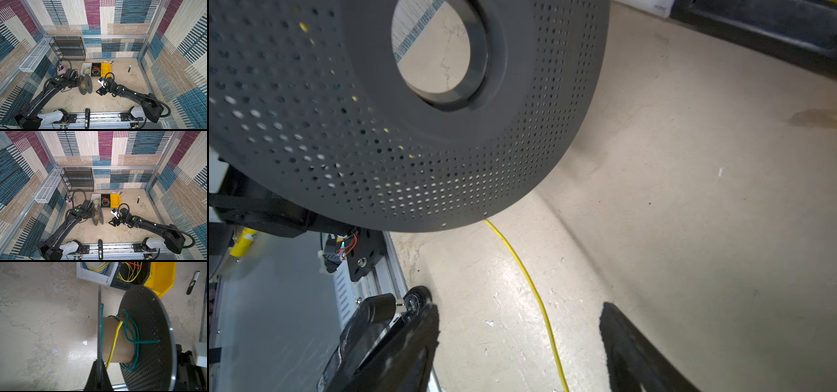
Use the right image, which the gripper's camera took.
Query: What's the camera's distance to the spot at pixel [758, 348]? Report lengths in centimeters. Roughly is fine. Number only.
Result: 13
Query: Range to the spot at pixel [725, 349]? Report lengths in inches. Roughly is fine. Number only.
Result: 6
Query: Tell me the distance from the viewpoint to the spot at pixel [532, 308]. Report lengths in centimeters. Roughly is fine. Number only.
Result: 20
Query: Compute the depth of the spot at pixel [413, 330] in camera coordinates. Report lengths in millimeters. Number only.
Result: 77
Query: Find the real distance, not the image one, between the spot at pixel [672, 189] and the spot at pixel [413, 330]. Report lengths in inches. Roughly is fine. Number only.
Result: 8
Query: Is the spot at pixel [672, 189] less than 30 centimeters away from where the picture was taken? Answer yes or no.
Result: yes
